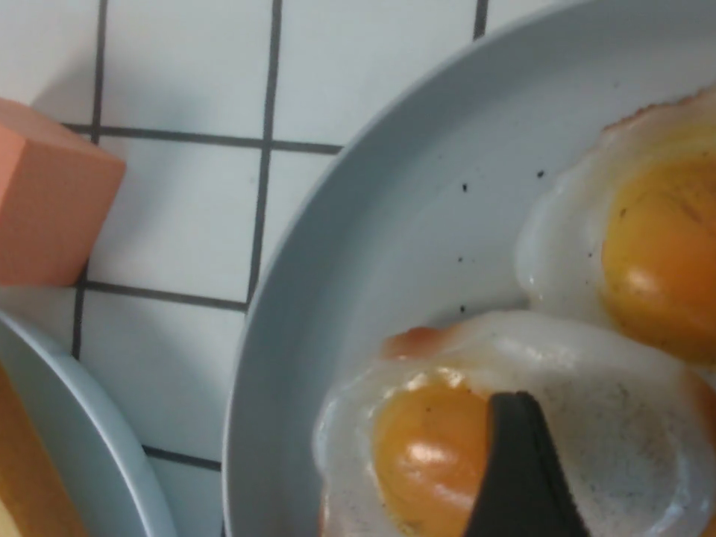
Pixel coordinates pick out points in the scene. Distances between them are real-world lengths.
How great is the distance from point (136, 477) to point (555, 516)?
0.352 ft

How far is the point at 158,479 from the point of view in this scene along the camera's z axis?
0.172 m

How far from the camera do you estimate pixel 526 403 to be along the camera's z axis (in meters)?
0.104

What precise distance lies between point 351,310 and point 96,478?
77mm

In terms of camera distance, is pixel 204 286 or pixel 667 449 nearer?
pixel 667 449

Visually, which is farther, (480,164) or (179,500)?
(179,500)

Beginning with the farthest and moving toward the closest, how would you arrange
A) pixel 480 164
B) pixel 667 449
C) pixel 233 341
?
1. pixel 233 341
2. pixel 480 164
3. pixel 667 449

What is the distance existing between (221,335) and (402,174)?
61 millimetres

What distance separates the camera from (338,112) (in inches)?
6.17

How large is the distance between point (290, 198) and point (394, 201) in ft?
0.093

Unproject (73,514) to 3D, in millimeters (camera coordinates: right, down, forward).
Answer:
(-69, 60, 166)

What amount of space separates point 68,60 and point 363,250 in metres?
0.097

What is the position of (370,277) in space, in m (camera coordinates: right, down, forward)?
(0.003, 0.002, 0.148)

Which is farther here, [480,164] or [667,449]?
[480,164]

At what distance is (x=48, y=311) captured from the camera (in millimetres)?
183

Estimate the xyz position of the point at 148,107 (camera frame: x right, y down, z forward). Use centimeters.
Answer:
(-5.3, -4.1, 17.4)

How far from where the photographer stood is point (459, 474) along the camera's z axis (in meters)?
0.128

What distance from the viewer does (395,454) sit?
135 millimetres

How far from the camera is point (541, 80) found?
0.134 m

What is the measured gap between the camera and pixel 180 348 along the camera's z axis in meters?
0.172

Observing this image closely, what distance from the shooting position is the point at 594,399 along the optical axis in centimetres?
11.7

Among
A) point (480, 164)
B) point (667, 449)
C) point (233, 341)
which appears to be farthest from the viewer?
point (233, 341)
